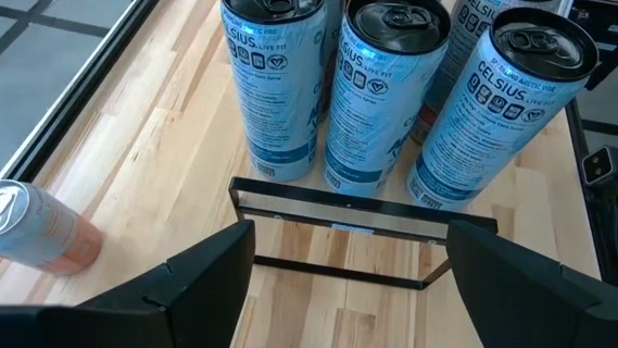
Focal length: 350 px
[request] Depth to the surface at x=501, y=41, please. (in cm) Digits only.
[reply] 16.9
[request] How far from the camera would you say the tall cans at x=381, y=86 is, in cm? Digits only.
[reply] 17.9
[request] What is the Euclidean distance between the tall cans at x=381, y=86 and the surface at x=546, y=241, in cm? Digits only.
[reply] 39.4
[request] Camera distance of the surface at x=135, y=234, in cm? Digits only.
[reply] 42.5
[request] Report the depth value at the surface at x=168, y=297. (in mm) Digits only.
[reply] 62
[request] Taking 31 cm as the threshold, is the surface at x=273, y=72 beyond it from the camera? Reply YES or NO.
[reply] NO.
